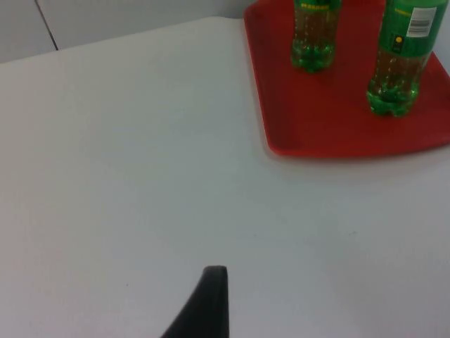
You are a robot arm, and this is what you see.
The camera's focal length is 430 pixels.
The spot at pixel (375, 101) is 2 cm above the table.
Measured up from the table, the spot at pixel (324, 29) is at 7 cm.
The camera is 40 cm above the table.
